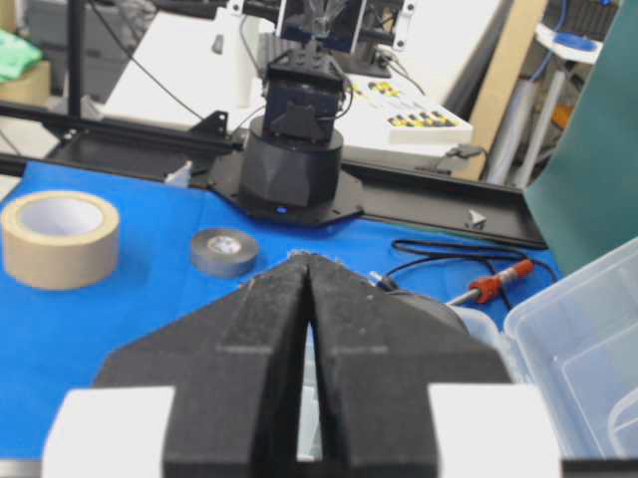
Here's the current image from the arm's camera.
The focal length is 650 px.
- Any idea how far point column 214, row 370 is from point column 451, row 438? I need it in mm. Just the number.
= 31
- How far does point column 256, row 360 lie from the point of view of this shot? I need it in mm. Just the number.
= 87
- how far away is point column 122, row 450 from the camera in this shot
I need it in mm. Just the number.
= 74
